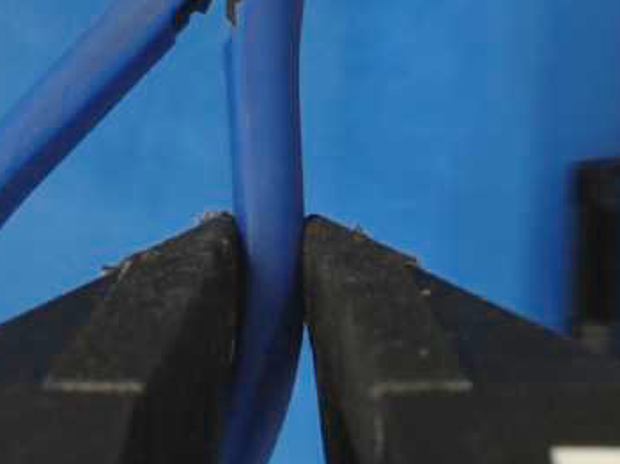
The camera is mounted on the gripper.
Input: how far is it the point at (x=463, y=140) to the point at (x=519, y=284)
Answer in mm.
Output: 39 mm
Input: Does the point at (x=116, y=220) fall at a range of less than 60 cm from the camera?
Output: yes
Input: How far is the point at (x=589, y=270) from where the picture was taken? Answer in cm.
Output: 28.4 cm
